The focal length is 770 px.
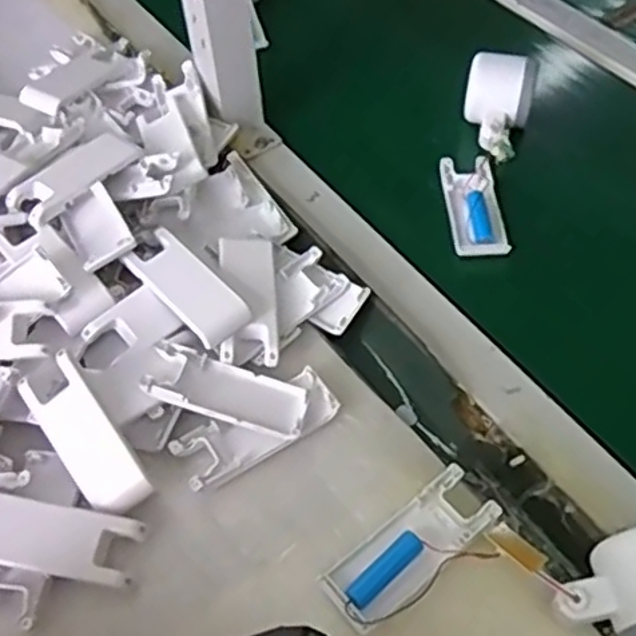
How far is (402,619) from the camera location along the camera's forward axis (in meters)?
0.407

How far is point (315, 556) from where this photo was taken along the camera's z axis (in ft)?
1.415

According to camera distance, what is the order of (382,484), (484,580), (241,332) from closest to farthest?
(484,580)
(382,484)
(241,332)

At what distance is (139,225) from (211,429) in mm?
173

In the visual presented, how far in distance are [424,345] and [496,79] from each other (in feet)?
0.860

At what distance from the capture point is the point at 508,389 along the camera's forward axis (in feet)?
1.680

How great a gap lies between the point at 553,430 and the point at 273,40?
488mm

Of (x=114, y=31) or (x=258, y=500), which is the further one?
(x=114, y=31)

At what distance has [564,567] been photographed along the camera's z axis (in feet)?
1.427

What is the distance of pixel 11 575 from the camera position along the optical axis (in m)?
0.437

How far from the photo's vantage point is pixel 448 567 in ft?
1.368

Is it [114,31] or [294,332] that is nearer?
[294,332]

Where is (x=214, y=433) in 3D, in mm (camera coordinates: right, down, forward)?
(-66, 74, 486)

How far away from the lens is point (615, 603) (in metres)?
0.388

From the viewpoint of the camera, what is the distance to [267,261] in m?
0.541

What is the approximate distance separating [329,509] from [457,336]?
15.8cm

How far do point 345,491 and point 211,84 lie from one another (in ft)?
1.179

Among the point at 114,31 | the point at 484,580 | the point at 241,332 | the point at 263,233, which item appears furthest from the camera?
the point at 114,31

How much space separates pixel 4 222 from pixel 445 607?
0.387m

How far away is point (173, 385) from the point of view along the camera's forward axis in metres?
0.476

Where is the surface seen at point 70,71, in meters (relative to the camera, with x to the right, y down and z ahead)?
(-0.215, -0.213, 0.657)

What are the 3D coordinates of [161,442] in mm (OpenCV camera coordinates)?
(-99, 78, 479)

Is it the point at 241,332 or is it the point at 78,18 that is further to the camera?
the point at 78,18
